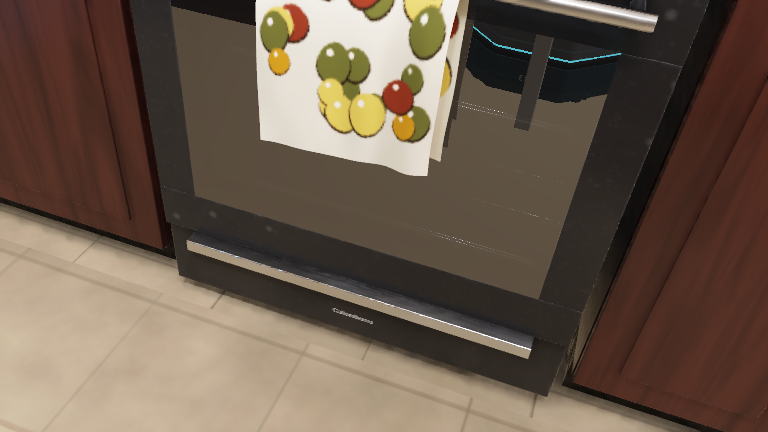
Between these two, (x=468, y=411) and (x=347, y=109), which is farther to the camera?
(x=468, y=411)

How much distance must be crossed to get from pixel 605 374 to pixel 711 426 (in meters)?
0.19

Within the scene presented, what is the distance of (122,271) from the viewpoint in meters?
1.41

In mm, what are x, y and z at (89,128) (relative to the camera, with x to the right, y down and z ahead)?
(-525, -156, 1189)

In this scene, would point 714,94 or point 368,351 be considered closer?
point 714,94

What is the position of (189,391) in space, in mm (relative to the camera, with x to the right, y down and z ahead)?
(-351, 316, 1202)

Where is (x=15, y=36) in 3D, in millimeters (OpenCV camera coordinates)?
(-617, -301, 1117)

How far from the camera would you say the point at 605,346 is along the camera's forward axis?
109.1cm

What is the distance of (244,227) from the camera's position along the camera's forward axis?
46.54 inches

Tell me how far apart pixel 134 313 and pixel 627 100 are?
1005 millimetres

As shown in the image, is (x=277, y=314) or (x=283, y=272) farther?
(x=277, y=314)

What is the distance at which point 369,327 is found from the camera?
4.085 feet

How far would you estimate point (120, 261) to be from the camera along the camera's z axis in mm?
1436

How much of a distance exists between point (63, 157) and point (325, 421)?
696 millimetres

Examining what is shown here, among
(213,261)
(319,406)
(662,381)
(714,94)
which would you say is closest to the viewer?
(714,94)

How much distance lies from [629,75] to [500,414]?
0.68 m

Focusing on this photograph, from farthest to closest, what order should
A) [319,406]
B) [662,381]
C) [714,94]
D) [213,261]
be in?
1. [213,261]
2. [319,406]
3. [662,381]
4. [714,94]

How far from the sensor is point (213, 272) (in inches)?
51.37

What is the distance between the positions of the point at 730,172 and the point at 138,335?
1055 mm

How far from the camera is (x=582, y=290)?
101.1 centimetres

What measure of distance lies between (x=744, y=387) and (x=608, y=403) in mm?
274

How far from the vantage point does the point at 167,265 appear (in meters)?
1.44

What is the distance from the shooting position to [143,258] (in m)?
1.45
